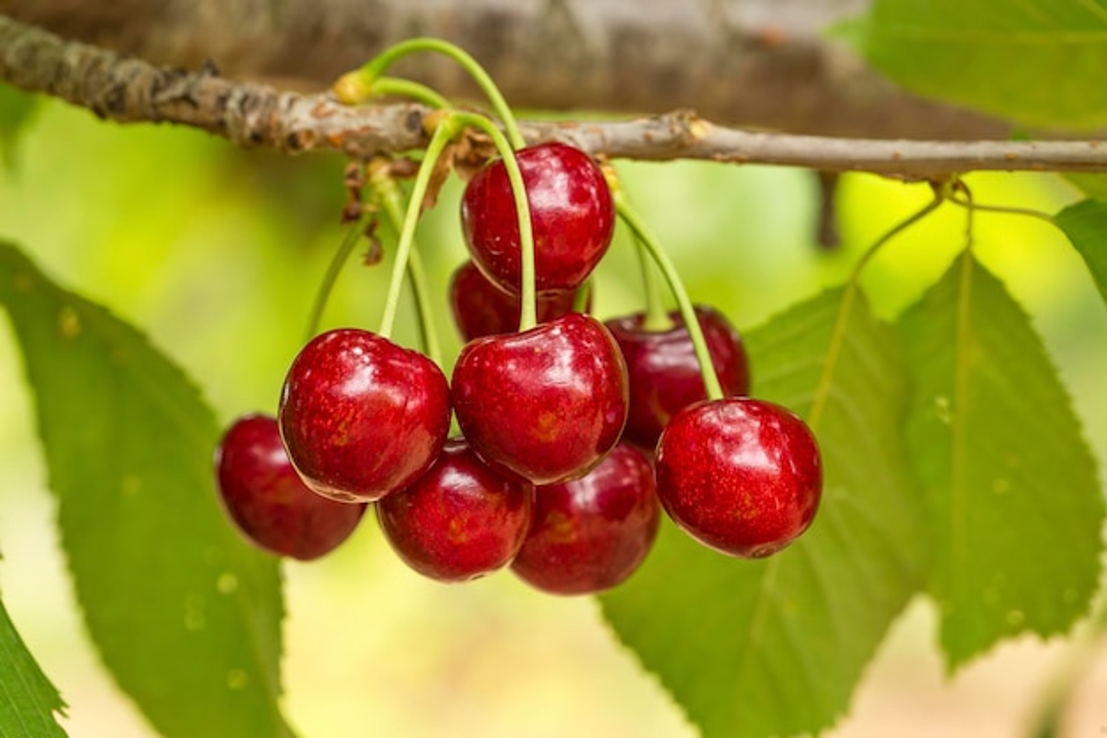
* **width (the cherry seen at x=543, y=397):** 23 millimeters
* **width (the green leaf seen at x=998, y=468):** 30 millimeters
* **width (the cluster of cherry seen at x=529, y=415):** 78 millimeters
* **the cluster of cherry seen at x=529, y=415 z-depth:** 285 millimeters
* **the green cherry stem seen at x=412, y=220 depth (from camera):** 299 millimeters
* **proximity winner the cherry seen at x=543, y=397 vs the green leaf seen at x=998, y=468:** the cherry
